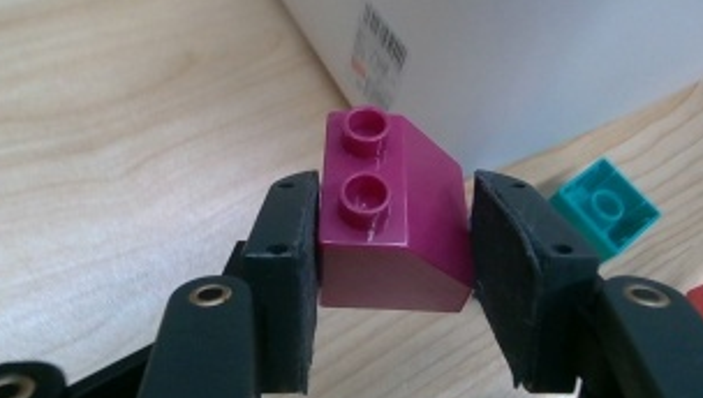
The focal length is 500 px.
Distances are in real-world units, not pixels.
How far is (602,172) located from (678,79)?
0.075m

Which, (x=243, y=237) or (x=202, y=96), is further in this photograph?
(x=202, y=96)

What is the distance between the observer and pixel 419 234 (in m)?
0.096

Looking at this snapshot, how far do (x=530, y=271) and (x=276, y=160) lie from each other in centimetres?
13.9

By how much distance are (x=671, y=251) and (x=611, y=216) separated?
0.150 ft

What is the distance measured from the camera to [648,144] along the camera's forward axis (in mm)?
248

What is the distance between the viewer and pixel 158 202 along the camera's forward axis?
0.181 metres

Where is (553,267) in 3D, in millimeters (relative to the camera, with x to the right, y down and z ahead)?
(29, 10, 73)

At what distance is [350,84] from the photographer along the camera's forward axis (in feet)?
0.644

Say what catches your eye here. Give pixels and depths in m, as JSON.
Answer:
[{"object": "magenta sloped brick", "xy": [391, 216], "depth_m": 0.095}, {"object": "teal brick", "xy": [604, 207], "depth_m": 0.202}]

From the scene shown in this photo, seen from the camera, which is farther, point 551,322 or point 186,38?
point 186,38

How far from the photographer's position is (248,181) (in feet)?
0.633

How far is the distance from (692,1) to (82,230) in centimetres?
20.6

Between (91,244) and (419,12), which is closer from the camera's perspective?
(419,12)

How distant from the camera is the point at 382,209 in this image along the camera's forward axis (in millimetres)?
89

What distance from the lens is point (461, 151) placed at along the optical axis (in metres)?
0.179

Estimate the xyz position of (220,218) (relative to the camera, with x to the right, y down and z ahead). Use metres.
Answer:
(-0.048, 0.007, 0.184)

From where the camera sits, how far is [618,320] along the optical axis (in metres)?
0.065
